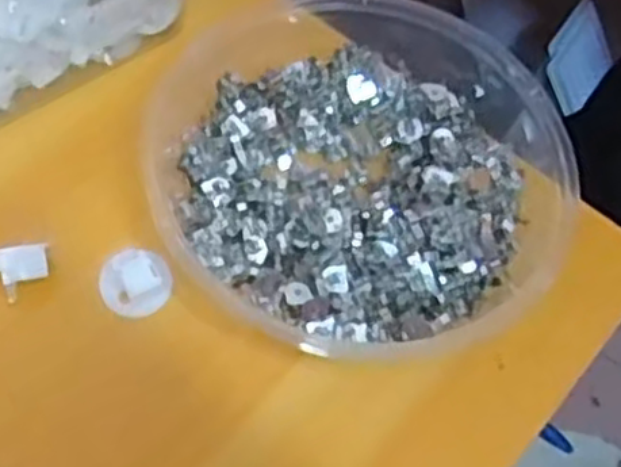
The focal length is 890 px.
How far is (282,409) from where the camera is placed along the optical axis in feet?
1.247

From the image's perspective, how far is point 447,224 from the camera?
407 mm

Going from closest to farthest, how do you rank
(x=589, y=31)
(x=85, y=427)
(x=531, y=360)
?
1. (x=85, y=427)
2. (x=531, y=360)
3. (x=589, y=31)

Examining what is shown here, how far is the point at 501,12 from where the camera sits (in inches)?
44.46

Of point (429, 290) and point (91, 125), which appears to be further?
point (91, 125)

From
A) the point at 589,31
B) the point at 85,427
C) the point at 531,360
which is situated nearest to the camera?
the point at 85,427

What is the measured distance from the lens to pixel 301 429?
0.378 m

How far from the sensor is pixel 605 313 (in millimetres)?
436

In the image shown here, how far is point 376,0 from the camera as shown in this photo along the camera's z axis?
44.1 centimetres

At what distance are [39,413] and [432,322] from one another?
17.2cm

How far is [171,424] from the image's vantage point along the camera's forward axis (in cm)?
37.7

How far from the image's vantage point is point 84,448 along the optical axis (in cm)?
36.8

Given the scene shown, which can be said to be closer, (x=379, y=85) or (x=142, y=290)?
(x=142, y=290)

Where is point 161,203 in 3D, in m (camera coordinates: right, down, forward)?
(-0.064, -0.013, 0.379)

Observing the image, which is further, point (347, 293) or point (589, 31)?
point (589, 31)

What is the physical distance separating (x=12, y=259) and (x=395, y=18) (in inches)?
8.52

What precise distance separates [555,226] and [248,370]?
146mm

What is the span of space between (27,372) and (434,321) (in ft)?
0.585

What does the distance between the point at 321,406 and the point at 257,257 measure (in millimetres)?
71

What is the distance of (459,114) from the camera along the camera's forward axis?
44.8cm

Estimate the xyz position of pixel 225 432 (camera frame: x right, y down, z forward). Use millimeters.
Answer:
(-36, 84, 376)

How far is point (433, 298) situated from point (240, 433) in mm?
101

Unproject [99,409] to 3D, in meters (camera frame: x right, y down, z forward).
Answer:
(-0.091, 0.076, 0.377)
